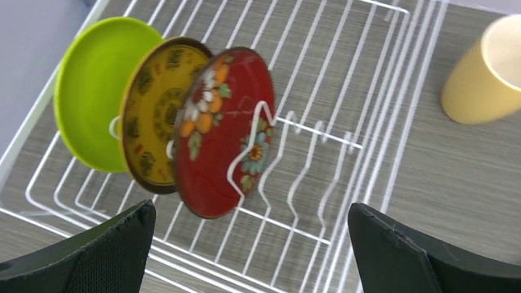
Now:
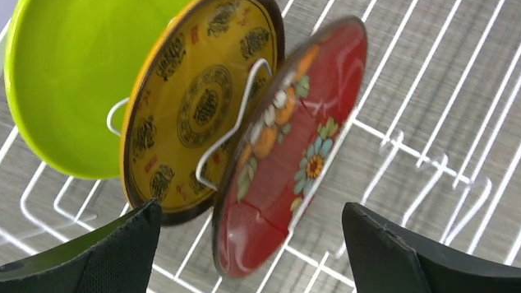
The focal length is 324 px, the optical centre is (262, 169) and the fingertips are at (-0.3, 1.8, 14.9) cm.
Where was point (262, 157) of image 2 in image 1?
[204, 132]
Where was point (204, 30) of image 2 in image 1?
[163, 67]
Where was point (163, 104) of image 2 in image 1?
[143, 110]
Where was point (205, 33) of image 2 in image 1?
[164, 68]
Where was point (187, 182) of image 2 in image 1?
[165, 168]
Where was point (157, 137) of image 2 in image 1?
[141, 131]
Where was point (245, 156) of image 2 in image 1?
[188, 128]
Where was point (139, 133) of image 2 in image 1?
[129, 126]
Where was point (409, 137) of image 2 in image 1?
[322, 126]
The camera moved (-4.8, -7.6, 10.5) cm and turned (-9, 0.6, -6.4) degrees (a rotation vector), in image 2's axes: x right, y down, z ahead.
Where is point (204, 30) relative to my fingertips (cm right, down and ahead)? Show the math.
In image 1: (163, 67)
Lens distortion: small
Corrected for the turn = (163, 67) rotated by (9, -0.6, 6.4) degrees = (168, -4)
Shift in x = 168 - 204 = -36 px
Pixels from centre = 168 - 262 = -94 px
Depth = (focal length * move right - pixels from centre * move ahead) / shift = (324 * (-4.8) - (-94) * 10.5) / (-36) = (-1555.2 - (-987)) / (-36) = -568.2 / (-36) = 15.8 cm
Right of the camera = (x - centre x) * depth / focal length = (204 - 262) * 15.8 / 324 = -2.8 cm
Down from the camera = (y - centre y) * depth / focal length = (30 - 169) * 15.8 / 324 = -6.8 cm
From the fingertips = (right, down, depth) - fingertips = (-2.8, -6.8, 15.8) - (-0.3, 1.8, 14.9) = (-2.5, -8.6, 0.9) cm
Would the fingertips close on that exact spot? no
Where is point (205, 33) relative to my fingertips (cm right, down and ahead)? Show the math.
In image 1: (164, 68)
Lens distortion: small
Corrected for the turn = (164, 68) rotated by (9, -0.6, 6.4) degrees = (169, -3)
Shift in x = 169 - 205 = -36 px
Pixels from centre = 169 - 262 = -93 px
Depth = (focal length * move right - pixels from centre * move ahead) / shift = (324 * (-4.8) - (-93) * 10.5) / (-36) = (-1555.2 - (-976.5)) / (-36) = -578.7 / (-36) = 16.1 cm
Right of the camera = (x - centre x) * depth / focal length = (205 - 262) * 16.1 / 324 = -2.8 cm
Down from the camera = (y - centre y) * depth / focal length = (33 - 169) * 16.1 / 324 = -6.8 cm
From the fingertips = (right, down, depth) - fingertips = (-2.8, -6.8, 16.1) - (-0.3, 1.8, 14.9) = (-2.5, -8.6, 1.2) cm
Would the fingertips close on that exact spot? no
